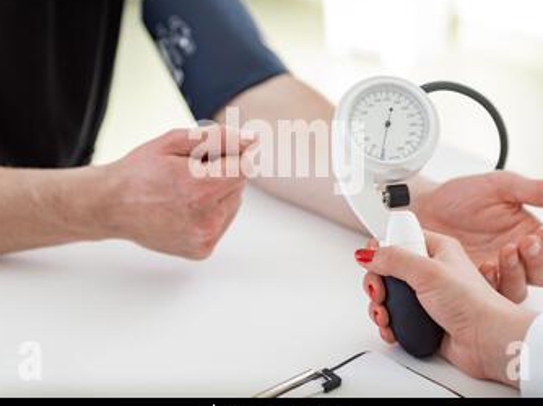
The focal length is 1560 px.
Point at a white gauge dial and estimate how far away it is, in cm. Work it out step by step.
Position in the image: (389, 124)
Opposite edges: (355, 101), (421, 145)
Apparent span = √((421 - 355)² + (145 - 101)²) = 79 px
Real span ≈ 5.6 cm
Depth = focal length · real span / apparent span = 1560 · 5.6 / 79 = 110.6 cm
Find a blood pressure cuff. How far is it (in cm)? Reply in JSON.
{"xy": [207, 36], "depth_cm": 142.8}
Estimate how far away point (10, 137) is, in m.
1.504
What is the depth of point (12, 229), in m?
1.220
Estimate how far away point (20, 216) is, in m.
1.219
